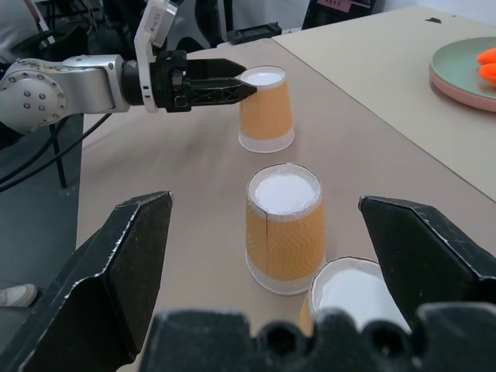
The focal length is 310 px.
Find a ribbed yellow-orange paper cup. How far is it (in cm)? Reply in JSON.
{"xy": [284, 205], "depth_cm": 20.7}
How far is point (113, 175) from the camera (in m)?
0.373
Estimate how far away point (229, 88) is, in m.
0.323
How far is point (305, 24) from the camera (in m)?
1.160
